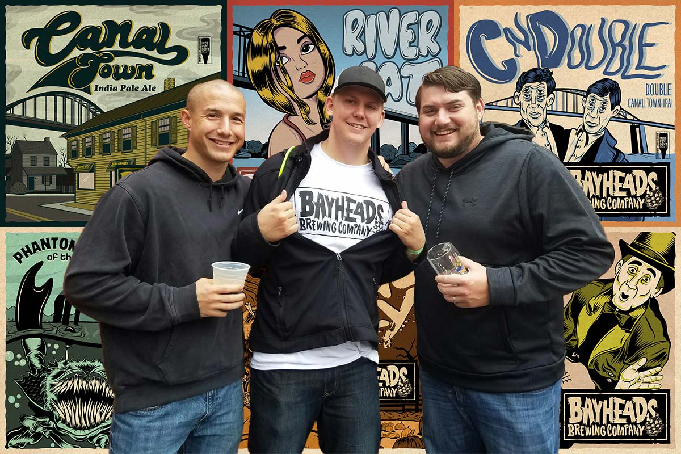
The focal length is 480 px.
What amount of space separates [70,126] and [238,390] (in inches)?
102

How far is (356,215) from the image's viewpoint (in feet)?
7.37

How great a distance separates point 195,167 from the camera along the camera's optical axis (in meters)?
2.07

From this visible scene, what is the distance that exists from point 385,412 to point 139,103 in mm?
2940

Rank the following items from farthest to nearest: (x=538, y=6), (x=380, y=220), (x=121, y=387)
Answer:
1. (x=538, y=6)
2. (x=380, y=220)
3. (x=121, y=387)

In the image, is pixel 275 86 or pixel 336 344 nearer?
pixel 336 344

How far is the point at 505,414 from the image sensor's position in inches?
84.4

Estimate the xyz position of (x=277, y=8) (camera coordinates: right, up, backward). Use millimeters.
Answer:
(-458, 1593, -3496)

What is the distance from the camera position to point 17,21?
11.6ft

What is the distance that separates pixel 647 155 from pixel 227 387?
10.9 feet

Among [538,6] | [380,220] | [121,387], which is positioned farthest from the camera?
[538,6]

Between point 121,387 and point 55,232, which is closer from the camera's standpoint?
point 121,387

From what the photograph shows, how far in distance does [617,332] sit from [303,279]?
8.72ft

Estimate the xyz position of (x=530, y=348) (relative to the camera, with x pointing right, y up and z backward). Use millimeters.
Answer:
(857, -545, -2156)

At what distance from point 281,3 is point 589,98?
92.9 inches

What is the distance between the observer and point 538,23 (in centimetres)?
351

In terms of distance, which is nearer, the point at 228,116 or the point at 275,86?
the point at 228,116

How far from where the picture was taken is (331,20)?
3.51m

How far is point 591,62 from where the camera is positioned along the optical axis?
3512 mm

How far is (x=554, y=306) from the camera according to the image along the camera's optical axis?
2.23 metres

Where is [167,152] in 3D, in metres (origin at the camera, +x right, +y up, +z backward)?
(-0.75, 0.32, -2.08)

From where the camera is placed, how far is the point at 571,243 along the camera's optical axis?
203 cm

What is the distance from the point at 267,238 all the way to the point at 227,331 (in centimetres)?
46
